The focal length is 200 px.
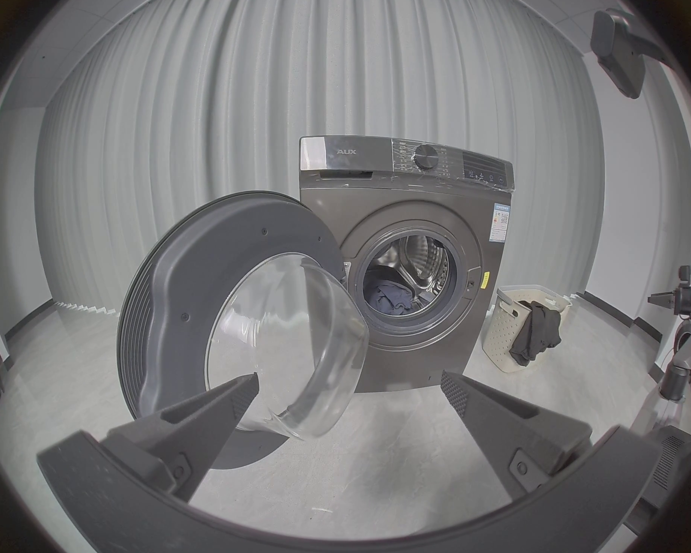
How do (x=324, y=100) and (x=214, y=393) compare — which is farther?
(x=324, y=100)

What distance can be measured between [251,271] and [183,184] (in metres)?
1.096

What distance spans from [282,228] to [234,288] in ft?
0.335

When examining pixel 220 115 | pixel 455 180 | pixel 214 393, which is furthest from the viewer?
pixel 220 115

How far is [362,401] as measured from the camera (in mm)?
666

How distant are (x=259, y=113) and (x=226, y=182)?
39.3 centimetres

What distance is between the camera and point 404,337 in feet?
1.955

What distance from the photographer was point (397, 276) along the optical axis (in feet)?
2.753

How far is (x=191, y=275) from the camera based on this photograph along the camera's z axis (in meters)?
0.149

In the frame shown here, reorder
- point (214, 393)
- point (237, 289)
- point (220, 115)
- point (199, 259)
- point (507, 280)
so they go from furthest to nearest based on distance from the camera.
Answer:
point (507, 280)
point (220, 115)
point (237, 289)
point (199, 259)
point (214, 393)

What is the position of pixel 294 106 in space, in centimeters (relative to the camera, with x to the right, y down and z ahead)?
(-24.8, -83.7, 75.5)

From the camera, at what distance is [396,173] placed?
0.416 meters

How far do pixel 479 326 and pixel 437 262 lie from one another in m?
0.335

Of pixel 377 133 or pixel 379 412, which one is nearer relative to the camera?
pixel 379 412

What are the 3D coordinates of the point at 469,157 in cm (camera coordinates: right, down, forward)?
(32.0, -30.7, 40.5)

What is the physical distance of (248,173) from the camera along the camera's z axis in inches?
34.32

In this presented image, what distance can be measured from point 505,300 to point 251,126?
57.46 inches

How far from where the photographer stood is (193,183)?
821 mm

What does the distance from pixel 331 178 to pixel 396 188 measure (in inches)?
6.09

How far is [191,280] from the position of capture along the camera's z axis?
0.150m

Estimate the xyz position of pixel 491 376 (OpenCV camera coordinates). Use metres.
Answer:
(0.676, 0.462, 0.708)

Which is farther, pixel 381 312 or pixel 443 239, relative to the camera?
pixel 381 312

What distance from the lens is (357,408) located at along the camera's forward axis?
64.1 centimetres
